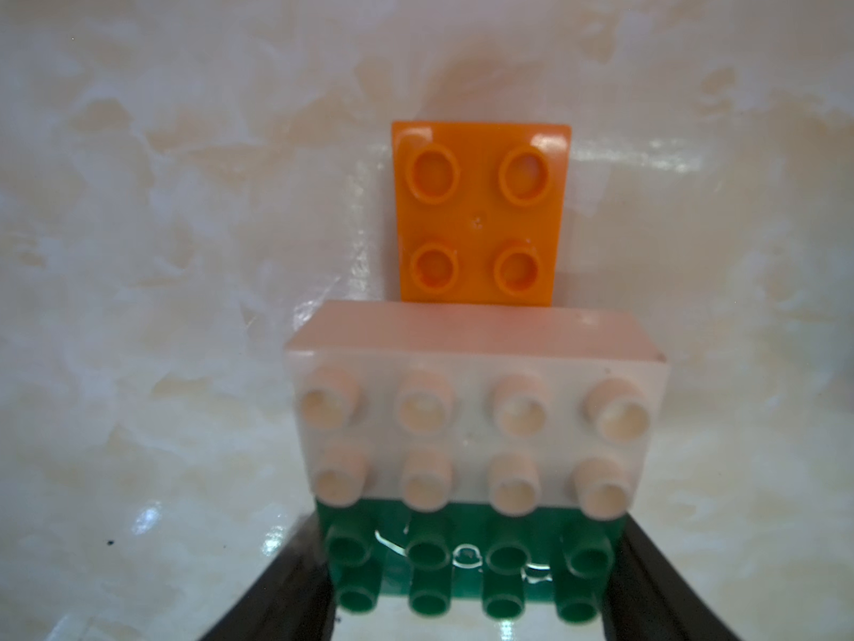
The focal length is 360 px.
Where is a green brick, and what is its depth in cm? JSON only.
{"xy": [516, 568], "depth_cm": 7.0}
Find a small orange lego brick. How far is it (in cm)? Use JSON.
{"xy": [459, 263], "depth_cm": 7.2}
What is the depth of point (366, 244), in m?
0.092
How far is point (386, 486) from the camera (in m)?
0.069
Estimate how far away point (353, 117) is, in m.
0.081
